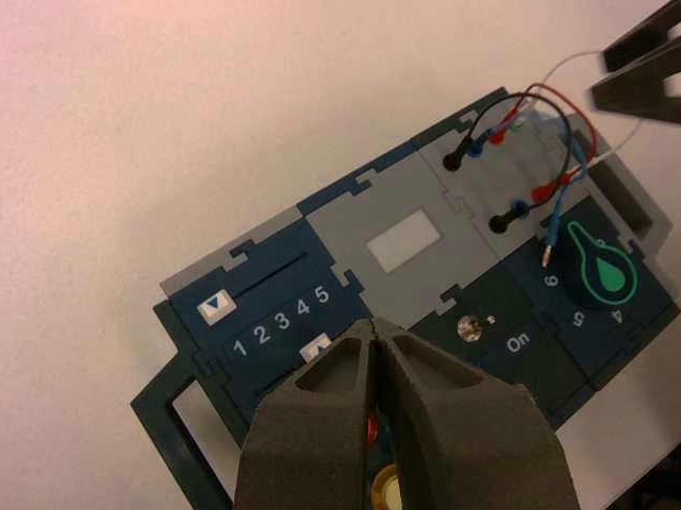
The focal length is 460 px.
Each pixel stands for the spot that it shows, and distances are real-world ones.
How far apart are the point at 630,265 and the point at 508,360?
0.364 ft

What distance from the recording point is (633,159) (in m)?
0.476

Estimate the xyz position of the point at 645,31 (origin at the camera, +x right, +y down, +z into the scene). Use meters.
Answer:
(0.149, -0.110, 0.223)

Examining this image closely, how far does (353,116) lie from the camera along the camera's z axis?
43.4cm

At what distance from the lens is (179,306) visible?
0.902ft

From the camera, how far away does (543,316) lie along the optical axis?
31.8cm

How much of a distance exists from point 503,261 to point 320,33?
292 mm

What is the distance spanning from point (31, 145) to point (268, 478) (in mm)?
411

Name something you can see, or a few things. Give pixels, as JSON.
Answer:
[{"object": "blue wire", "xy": [553, 230]}]

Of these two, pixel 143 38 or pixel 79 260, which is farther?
pixel 143 38

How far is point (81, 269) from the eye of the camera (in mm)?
356

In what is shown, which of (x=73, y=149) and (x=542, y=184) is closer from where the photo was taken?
(x=542, y=184)

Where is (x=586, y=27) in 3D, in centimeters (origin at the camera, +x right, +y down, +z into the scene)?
(27.9, -25.9, 51.8)

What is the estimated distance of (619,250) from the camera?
34.1 centimetres

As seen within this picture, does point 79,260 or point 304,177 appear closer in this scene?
point 79,260

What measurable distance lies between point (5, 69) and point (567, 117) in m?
0.470

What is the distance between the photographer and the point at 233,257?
0.954ft

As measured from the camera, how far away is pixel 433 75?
463 mm
